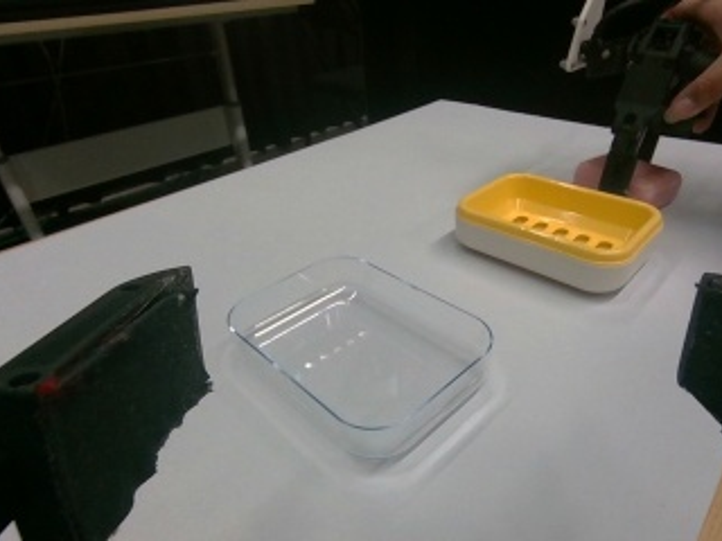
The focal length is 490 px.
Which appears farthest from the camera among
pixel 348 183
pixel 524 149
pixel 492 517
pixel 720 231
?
pixel 524 149

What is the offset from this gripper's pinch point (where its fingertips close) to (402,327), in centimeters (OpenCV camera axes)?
(0.9, 2.8, 18.9)

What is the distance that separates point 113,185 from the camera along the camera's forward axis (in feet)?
7.122

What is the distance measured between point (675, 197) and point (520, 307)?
236 millimetres

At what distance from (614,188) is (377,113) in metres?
1.092

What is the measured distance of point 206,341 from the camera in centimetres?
30.8

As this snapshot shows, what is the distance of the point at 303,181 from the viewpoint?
1.721 ft

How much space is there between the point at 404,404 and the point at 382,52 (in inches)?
48.17

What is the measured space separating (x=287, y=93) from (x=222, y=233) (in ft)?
7.204

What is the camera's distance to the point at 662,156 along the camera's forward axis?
51.4cm

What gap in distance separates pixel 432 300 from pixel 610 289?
119 mm

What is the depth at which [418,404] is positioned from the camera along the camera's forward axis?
0.249 metres

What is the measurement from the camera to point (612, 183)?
39.3 centimetres

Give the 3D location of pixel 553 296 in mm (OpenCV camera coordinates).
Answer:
(128, 17, 317)

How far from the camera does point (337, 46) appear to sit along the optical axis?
2.514 meters

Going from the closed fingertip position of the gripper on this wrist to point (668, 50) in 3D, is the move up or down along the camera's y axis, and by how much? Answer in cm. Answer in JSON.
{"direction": "up", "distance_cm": 16.6}

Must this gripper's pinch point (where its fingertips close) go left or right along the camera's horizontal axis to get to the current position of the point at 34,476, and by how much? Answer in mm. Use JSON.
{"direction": "left", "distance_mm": 55}

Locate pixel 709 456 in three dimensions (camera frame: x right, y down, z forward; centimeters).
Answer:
(15.5, 8.3, 20.6)

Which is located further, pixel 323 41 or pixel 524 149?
pixel 323 41

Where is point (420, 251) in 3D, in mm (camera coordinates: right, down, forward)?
(47, -15, 380)

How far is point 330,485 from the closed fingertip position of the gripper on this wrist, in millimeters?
138

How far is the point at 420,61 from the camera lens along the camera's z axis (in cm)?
115.7

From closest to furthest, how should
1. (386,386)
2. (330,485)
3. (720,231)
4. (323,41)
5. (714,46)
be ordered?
(330,485)
(386,386)
(714,46)
(720,231)
(323,41)

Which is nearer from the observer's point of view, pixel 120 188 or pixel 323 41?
pixel 120 188

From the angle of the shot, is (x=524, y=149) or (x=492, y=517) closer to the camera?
(x=492, y=517)

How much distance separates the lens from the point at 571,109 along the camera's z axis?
830 millimetres

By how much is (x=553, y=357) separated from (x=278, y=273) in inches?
7.96
